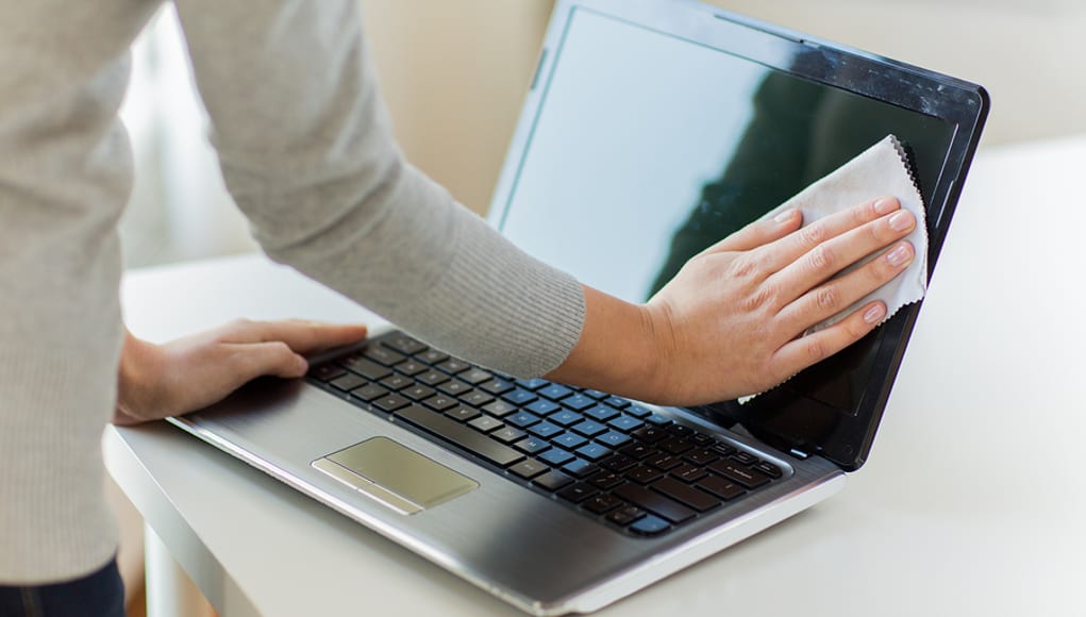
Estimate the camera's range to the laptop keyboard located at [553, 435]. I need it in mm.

around 1118mm

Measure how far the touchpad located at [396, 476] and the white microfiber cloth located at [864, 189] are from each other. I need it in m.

around 0.350m

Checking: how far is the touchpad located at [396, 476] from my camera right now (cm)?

around 106.8cm

